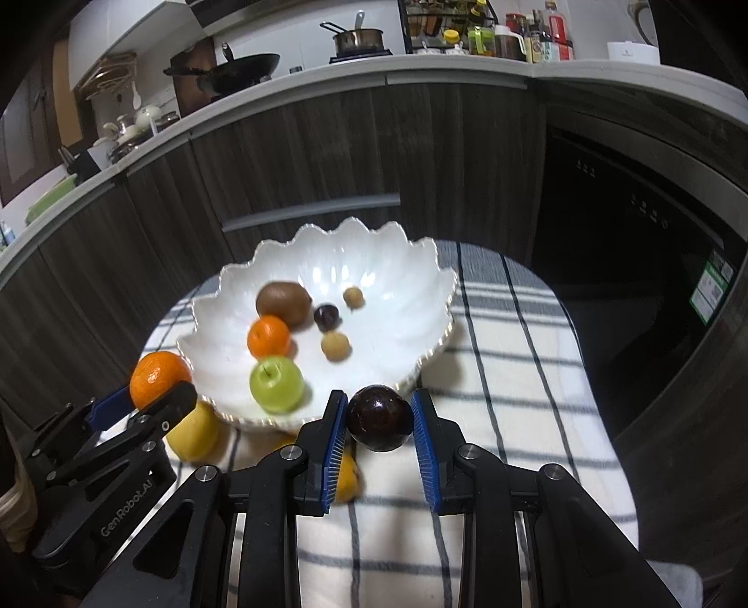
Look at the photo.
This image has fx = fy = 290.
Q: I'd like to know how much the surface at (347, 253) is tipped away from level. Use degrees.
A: 46°
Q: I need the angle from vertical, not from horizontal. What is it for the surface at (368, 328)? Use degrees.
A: 88°
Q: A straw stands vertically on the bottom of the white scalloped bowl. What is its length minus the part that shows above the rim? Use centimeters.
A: 6 centimetres
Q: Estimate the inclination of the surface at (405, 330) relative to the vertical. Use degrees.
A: 65°
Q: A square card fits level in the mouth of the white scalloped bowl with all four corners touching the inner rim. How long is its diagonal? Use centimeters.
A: 27 centimetres
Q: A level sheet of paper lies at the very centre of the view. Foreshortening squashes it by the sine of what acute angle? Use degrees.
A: 40°
